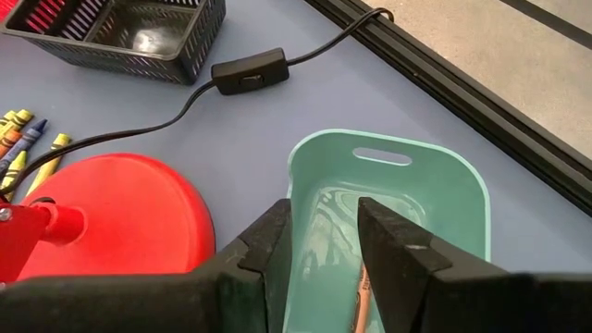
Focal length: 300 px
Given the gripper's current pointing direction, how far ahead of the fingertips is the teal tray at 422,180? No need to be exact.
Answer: 8 centimeters
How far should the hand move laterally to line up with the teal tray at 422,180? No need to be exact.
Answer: right: 7 centimeters
